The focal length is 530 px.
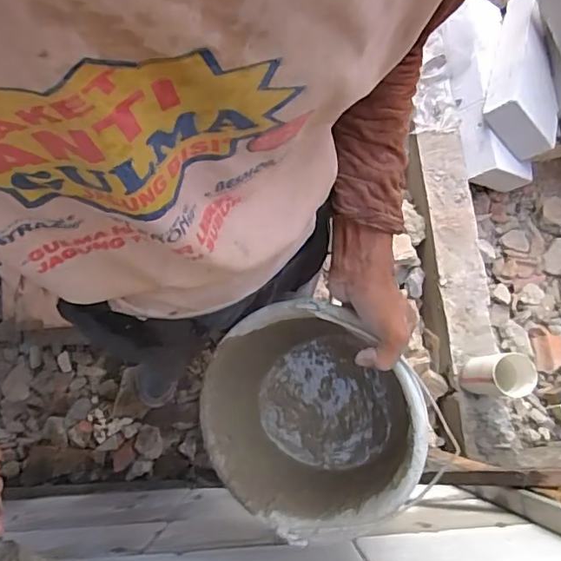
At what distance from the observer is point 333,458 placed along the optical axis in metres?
0.67

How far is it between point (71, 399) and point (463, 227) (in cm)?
119.4

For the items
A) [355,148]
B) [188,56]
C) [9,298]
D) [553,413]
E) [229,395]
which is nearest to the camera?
[188,56]

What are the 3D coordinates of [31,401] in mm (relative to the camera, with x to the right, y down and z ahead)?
(-688, 335, 1464)

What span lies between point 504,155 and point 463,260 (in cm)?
32.9

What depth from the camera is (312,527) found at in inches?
21.44

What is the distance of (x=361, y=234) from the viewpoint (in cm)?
49.7

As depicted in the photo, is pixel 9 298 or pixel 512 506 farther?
pixel 9 298

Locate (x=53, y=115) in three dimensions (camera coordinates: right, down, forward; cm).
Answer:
(-10.2, -7.5, 23.4)

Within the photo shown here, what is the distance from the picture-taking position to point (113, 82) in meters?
0.23

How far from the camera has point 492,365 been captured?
48.06 inches

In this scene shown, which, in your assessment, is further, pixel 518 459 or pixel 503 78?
pixel 503 78

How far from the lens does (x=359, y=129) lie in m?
0.47

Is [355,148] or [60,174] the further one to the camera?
[355,148]

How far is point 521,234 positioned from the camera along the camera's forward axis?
68.05 inches

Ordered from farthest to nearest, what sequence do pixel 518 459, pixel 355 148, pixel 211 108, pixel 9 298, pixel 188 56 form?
pixel 518 459 > pixel 9 298 > pixel 355 148 > pixel 211 108 > pixel 188 56

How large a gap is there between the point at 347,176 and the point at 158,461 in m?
1.15

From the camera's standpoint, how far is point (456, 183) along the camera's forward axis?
5.056 feet

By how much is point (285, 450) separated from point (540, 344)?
120.8 cm

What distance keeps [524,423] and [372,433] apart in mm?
1094

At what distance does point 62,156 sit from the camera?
0.870 feet

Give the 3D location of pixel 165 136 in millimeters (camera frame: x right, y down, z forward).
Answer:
(-62, -77, 282)

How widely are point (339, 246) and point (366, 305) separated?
0.06 meters
